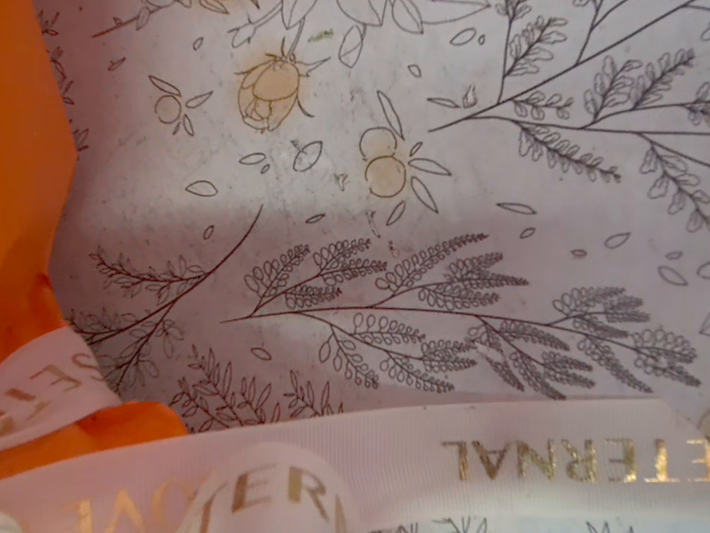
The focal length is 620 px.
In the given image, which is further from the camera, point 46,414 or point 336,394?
point 336,394

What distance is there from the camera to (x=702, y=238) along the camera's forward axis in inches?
5.65

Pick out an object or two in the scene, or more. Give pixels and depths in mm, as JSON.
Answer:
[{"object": "cream ribbon", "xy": [524, 453], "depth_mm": 148}]

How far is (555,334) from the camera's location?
150 mm

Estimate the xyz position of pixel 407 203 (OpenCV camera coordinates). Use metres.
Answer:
(0.013, -0.015, 0.157)

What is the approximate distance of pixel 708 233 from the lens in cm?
14.3

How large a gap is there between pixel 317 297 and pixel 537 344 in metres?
0.056

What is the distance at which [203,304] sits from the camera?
167 millimetres

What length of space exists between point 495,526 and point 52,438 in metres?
0.103

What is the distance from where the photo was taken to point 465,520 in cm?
15.4

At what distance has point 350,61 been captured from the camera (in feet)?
0.523

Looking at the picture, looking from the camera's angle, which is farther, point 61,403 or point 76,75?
point 76,75

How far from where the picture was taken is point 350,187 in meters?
0.159

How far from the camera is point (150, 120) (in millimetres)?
170

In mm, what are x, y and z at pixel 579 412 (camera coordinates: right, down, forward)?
(53, 32, 148)

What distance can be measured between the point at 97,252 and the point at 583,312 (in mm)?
130

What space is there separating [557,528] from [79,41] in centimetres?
17.6

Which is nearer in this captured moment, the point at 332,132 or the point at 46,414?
the point at 46,414
